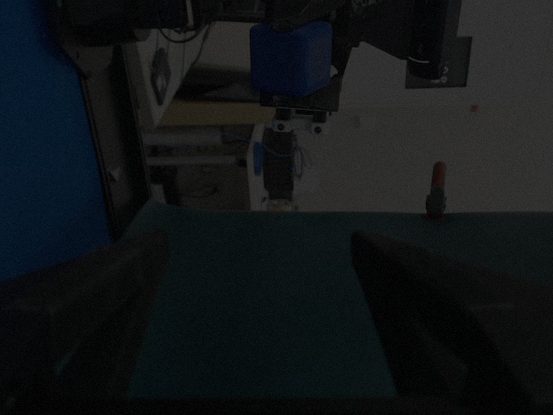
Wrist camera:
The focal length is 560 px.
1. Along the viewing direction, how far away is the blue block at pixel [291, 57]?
It's 34 cm away.
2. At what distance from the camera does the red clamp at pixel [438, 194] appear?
Close to 91 cm.
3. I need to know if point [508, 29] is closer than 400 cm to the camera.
yep
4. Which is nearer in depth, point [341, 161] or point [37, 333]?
Point [37, 333], by the look of it.
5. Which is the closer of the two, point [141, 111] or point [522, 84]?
Looks like point [141, 111].
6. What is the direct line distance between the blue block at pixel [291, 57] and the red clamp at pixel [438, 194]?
62 cm or so.
